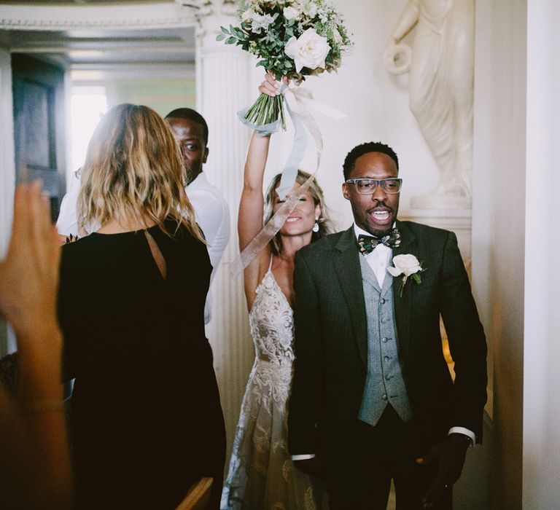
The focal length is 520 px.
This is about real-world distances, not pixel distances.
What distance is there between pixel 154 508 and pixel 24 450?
59 centimetres

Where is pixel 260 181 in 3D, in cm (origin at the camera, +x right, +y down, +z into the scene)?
(-7, -26, 181)

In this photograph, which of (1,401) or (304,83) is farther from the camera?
(304,83)

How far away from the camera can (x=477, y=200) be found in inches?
95.8

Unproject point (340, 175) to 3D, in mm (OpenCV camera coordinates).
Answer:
(355, -467, 3059)

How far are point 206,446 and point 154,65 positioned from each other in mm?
3217

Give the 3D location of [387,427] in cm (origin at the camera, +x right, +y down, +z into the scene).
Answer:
(32, 52, 156)

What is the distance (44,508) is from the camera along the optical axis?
0.62 metres

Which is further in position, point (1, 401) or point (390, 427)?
point (390, 427)

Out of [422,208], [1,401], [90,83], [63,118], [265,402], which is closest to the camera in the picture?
[1,401]

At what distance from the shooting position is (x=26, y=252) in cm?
64

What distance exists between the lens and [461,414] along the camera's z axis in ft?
5.05

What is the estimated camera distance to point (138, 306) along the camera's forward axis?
1.08 meters

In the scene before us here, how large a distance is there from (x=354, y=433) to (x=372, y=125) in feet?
6.57

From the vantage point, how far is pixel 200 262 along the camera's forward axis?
1248mm

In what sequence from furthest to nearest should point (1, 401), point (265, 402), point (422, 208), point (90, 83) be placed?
point (90, 83), point (422, 208), point (265, 402), point (1, 401)

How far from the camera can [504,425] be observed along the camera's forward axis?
1940mm

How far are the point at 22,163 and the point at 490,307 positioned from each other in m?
1.99

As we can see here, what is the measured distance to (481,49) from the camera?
2.41 m

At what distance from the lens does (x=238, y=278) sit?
2918mm

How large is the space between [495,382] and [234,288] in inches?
56.7

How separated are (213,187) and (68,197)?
26.8 inches

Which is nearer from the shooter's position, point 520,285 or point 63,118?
point 520,285
